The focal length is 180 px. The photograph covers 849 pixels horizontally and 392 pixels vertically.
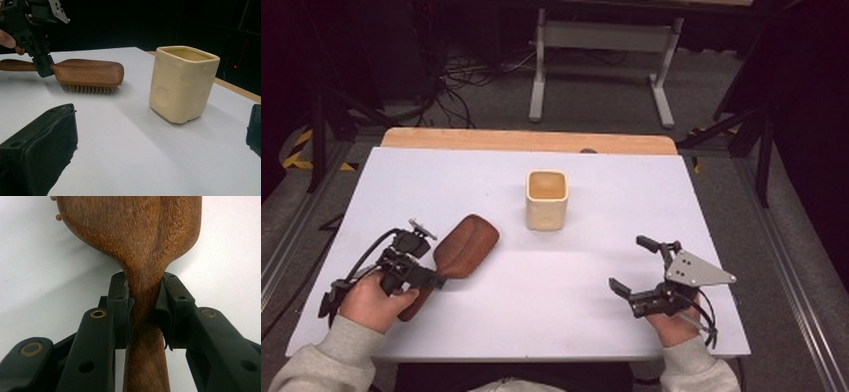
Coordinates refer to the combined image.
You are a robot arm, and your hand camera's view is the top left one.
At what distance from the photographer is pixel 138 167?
0.21 metres

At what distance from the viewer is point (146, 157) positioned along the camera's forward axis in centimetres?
22.6

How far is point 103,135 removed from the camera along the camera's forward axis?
0.849ft

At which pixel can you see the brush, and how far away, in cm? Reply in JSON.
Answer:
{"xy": [85, 73], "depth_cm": 35.2}

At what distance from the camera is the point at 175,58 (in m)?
0.24

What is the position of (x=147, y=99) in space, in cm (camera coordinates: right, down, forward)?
(3.6, 0.3, 36.0)

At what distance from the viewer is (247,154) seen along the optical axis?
23.9 cm

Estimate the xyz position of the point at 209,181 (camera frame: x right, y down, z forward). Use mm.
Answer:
(93, 96, 198)

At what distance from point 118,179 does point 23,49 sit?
31.9cm

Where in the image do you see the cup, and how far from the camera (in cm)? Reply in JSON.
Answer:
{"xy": [182, 83], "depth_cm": 24.6}

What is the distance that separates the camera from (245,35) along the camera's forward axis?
98.4 cm

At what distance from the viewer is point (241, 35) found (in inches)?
39.63

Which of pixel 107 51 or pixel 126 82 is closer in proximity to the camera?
pixel 126 82

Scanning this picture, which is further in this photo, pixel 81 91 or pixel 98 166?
pixel 81 91

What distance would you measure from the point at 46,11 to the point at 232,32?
1099 mm

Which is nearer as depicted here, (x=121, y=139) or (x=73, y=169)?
(x=73, y=169)

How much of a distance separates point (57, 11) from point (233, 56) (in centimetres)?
199.9

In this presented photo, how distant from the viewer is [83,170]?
0.673 feet

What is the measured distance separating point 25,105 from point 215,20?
1500 mm
